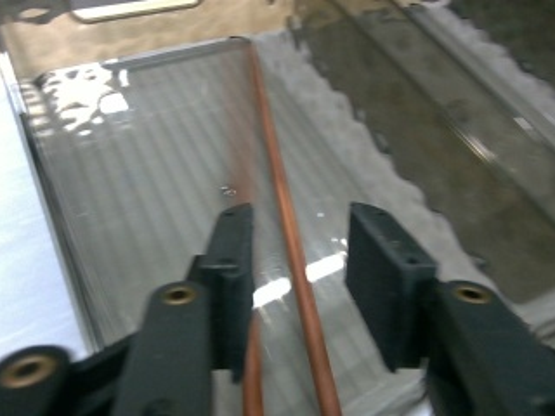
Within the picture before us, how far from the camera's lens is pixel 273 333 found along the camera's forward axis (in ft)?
0.56

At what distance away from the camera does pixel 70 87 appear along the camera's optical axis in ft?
0.76

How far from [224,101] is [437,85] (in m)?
0.13

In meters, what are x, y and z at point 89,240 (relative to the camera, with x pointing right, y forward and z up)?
(-0.092, 0.182, -0.016)

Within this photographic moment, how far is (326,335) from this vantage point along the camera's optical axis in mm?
175

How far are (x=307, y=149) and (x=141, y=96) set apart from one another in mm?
111

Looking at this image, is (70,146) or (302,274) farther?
(70,146)

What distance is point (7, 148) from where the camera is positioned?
201 mm

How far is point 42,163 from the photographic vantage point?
0.656ft

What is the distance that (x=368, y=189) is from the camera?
221 mm

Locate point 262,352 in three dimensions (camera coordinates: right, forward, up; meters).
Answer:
(-0.007, 0.167, -0.064)

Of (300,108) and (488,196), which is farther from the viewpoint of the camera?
(300,108)

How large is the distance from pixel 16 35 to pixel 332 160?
0.20 m

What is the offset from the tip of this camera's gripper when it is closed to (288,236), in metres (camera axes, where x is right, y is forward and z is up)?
(-0.002, 0.077, -0.007)

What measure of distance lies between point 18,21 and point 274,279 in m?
0.21

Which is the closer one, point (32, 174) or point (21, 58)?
point (32, 174)

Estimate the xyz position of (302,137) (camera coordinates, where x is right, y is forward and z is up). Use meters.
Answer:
(0.016, 0.241, 0.045)

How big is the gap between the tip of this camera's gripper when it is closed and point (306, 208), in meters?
0.10

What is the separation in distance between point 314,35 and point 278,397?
7.53 inches

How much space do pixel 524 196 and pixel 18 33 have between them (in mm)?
274

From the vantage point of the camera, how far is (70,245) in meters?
0.18

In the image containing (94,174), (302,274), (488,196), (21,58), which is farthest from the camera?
(21,58)

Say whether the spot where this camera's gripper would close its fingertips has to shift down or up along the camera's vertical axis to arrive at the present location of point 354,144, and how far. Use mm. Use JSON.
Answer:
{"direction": "up", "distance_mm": 44}

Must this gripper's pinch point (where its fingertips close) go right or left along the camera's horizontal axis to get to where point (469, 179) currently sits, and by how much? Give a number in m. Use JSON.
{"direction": "right", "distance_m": 0.074}

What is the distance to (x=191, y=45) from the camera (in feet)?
0.89

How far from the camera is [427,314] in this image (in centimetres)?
7.3

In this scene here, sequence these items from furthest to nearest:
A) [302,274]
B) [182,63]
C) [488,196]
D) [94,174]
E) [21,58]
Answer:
[182,63], [21,58], [94,174], [302,274], [488,196]
